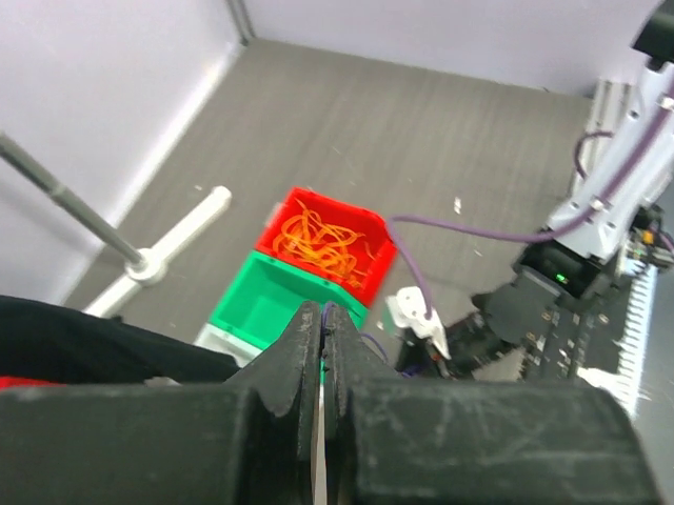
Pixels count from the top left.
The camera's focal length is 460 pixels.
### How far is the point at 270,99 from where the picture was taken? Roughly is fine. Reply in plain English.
The point at 270,99 sits about 91 centimetres away.

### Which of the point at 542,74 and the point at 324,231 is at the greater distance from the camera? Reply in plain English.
The point at 542,74 is deeper.

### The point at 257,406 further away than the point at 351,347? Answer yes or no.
no

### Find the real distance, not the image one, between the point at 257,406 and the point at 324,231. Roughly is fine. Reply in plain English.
approx 66 centimetres

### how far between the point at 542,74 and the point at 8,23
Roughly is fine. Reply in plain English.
My estimate is 84 centimetres.

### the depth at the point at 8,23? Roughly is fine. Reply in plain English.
Around 59 centimetres.

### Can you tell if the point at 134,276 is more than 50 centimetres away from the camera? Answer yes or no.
yes

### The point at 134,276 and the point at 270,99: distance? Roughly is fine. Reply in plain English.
44 centimetres or so.

